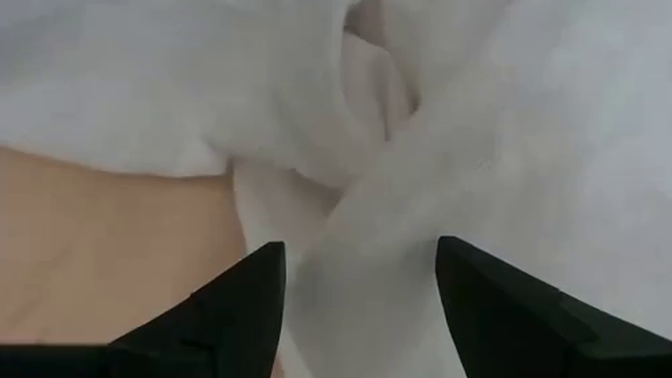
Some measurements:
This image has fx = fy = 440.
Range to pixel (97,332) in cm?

19.6

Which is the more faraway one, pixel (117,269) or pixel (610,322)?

pixel (117,269)

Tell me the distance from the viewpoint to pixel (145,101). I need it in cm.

19.9

